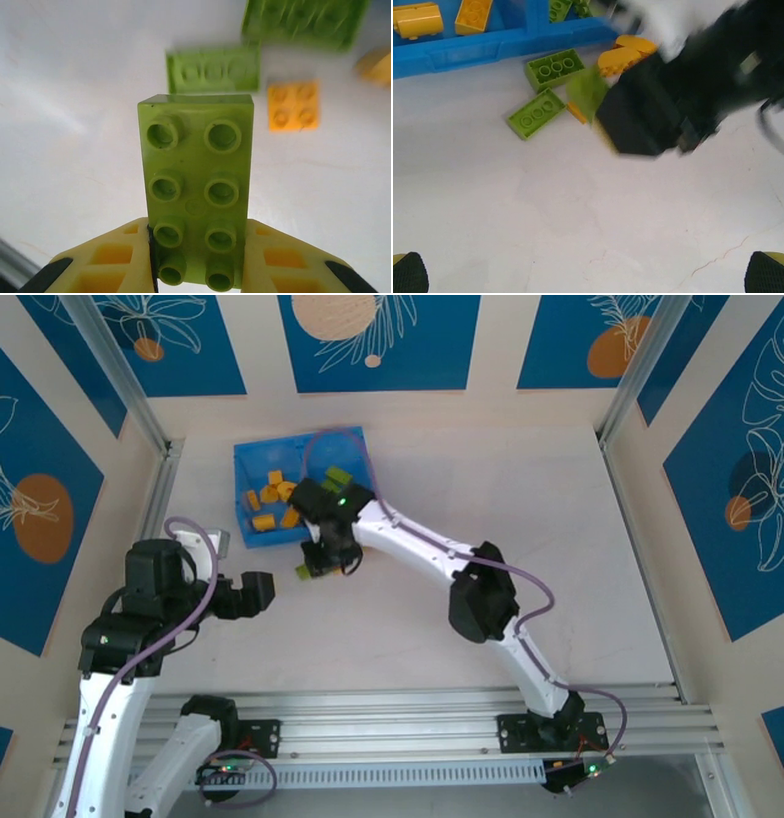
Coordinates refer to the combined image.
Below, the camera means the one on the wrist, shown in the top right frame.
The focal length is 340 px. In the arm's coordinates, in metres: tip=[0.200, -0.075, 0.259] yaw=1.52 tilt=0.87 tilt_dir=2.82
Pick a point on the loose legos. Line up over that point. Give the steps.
Loose legos: pixel (535, 112)
Spot straight below the gripper: (506, 276)
Error right in the image ≈ 0.018 m
Error up in the image ≈ 0.171 m
Image right, in the arm's axes = (cos(yaw), sin(yaw)) = (cos(1.52), sin(1.52)) = (0.051, 0.999)
Image up, in the arm's axes = (-sin(yaw), cos(yaw)) = (-0.999, 0.051)
Move = error right × image right + error up × image up = 0.018 × (0.051, 0.999) + 0.171 × (-0.999, 0.051) = (-0.170, 0.027) m
Goal = tip + move = (0.200, -0.075) + (-0.170, 0.027) = (0.030, -0.048) m
Length of the move = √((-0.170)² + 0.027²) = 0.172 m
Already lined up (within 0.02 m)? 0.172 ≥ 0.02, so no
